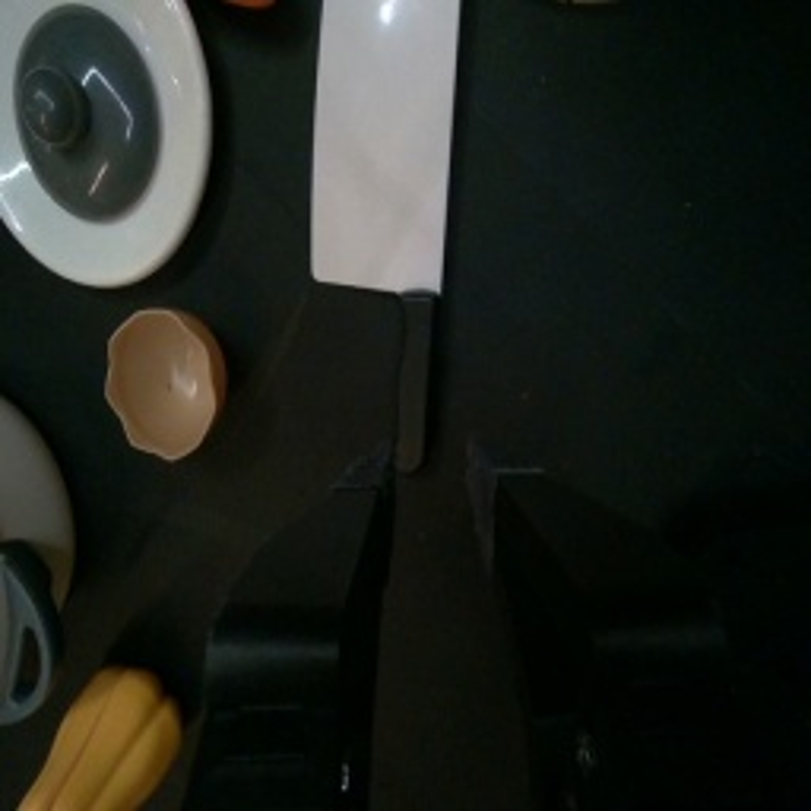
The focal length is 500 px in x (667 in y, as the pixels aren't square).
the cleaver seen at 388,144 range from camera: 19cm
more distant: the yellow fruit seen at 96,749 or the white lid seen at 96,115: The yellow fruit
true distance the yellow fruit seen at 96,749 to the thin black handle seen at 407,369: 18cm
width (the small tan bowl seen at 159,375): 5cm
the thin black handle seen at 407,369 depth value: 20cm
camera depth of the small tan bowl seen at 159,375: 20cm
